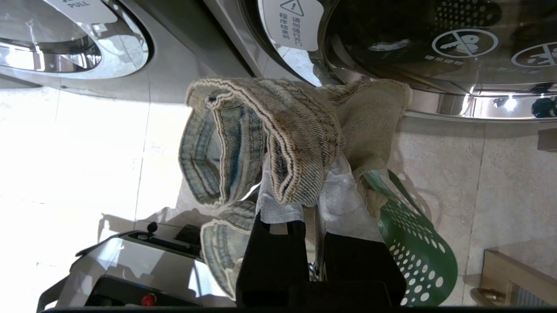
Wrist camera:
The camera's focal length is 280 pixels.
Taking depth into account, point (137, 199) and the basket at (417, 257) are 81.4 centimetres apart.
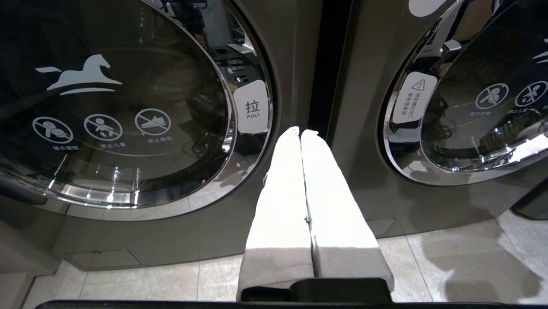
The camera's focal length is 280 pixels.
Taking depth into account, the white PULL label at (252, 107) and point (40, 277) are 90.8 centimetres apart.
